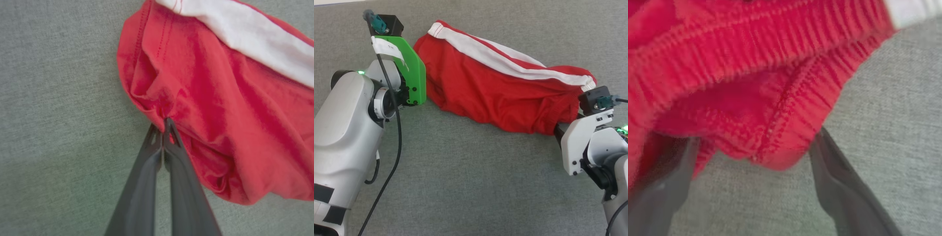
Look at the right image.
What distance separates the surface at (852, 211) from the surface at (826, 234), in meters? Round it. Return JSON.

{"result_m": 0.04}

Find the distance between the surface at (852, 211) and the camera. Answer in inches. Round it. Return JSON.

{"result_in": 3}

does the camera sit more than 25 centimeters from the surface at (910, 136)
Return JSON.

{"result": false}

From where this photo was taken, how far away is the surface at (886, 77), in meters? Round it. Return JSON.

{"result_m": 0.12}

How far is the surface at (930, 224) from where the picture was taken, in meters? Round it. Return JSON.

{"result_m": 0.12}

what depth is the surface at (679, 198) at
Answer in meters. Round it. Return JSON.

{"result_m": 0.08}

